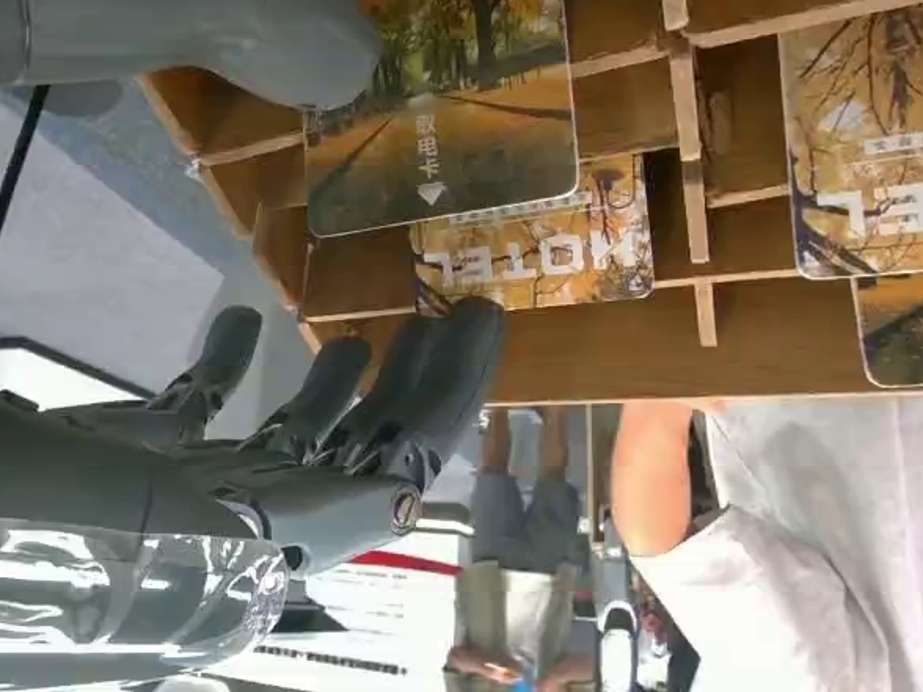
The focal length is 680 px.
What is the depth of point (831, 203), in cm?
11.6
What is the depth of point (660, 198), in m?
0.152
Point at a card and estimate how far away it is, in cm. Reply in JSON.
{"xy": [558, 251], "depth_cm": 14.2}
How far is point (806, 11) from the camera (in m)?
0.102
